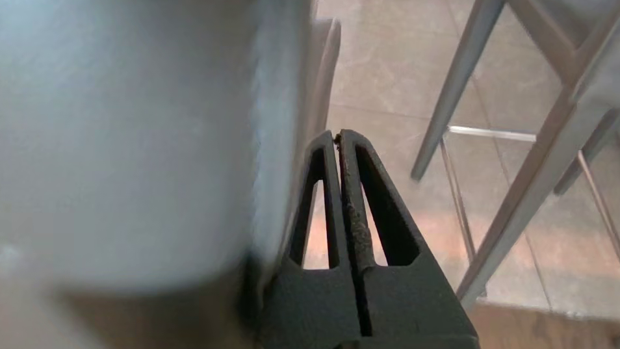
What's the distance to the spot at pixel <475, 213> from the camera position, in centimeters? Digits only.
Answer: 106.0
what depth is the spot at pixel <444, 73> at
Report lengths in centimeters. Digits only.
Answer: 152.0
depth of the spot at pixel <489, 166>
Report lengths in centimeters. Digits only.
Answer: 118.7
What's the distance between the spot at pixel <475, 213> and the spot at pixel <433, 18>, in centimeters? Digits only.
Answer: 110.6
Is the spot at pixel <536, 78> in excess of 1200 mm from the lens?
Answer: yep
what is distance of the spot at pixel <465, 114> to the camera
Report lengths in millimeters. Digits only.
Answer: 1348
